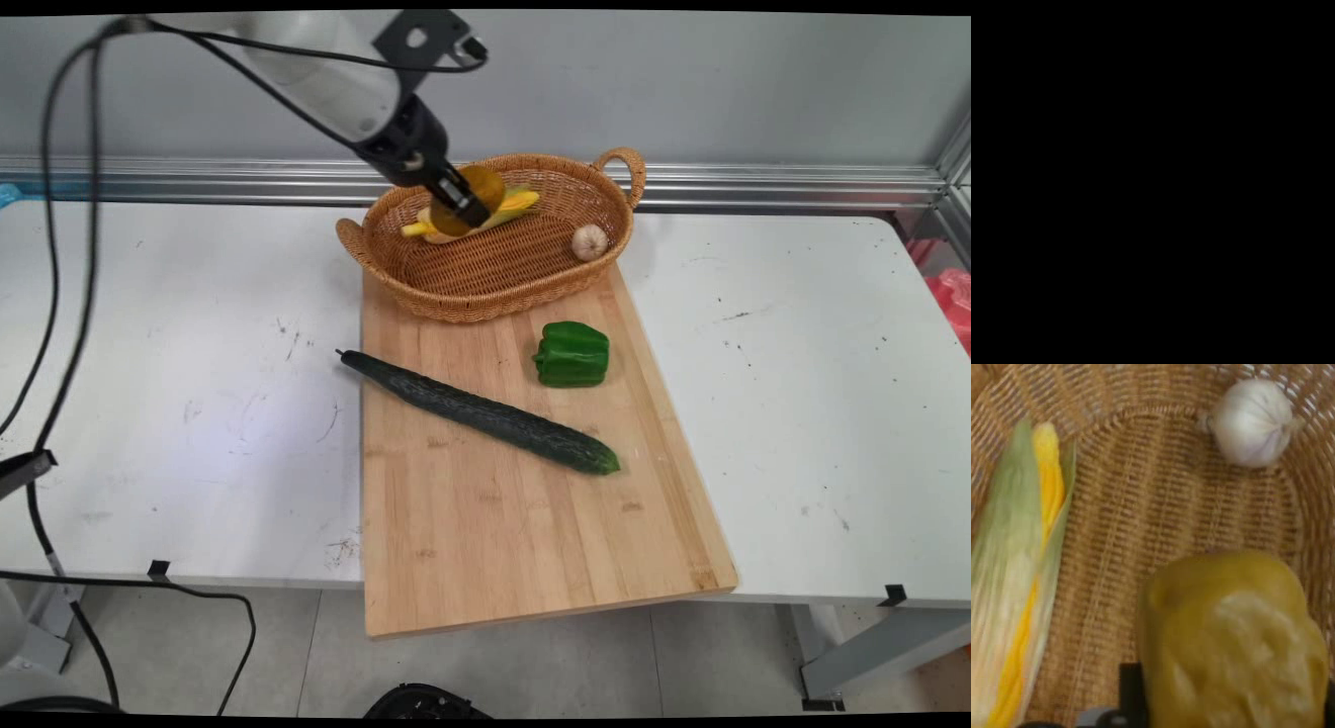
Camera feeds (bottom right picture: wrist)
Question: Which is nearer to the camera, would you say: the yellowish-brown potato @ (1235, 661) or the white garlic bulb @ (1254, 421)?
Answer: the yellowish-brown potato

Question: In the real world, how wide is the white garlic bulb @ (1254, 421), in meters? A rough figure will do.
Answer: approximately 0.04 meters

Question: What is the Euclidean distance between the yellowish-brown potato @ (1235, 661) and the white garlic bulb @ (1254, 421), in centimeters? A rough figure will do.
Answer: approximately 23 centimeters

